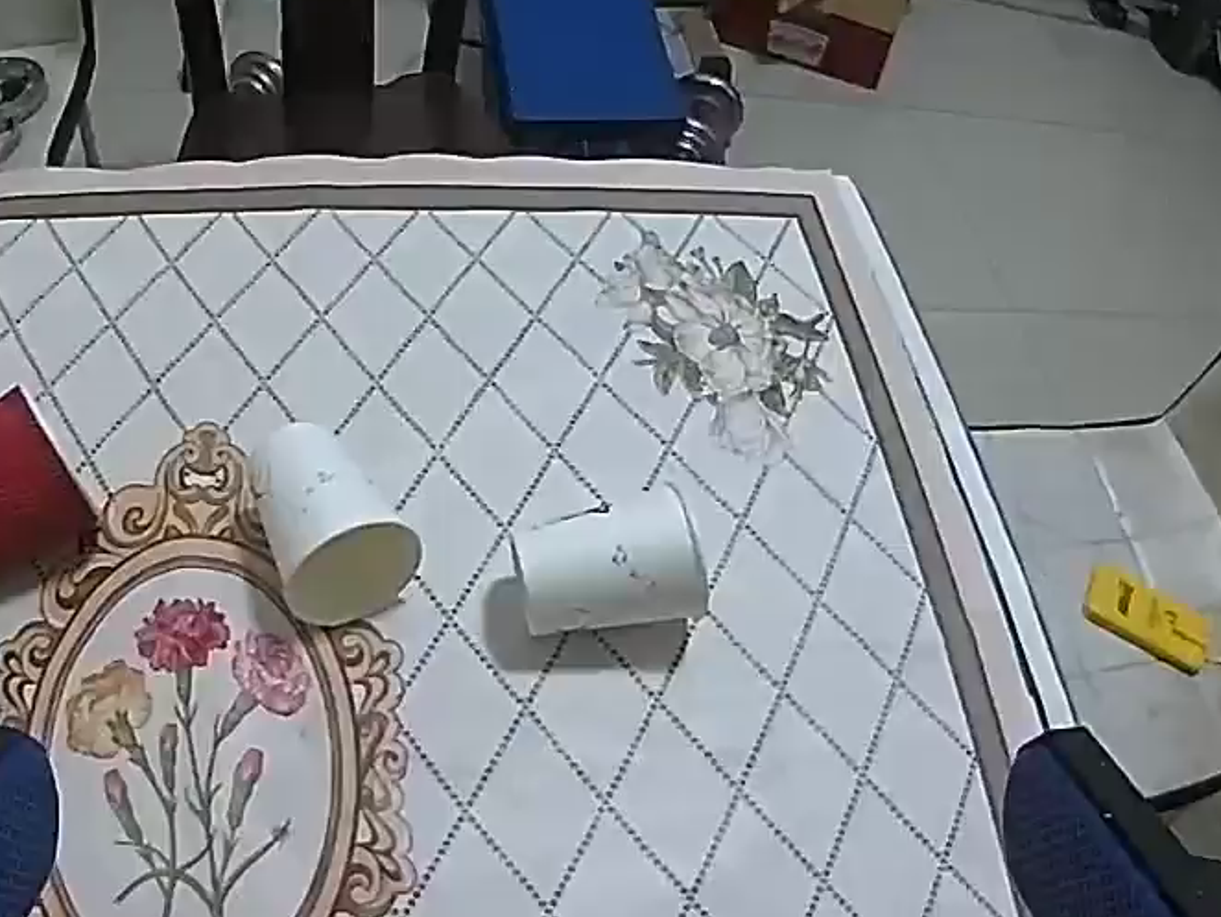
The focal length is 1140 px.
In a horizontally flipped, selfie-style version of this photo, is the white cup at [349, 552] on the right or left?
Right
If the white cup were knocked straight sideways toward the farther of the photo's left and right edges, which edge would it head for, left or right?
Right
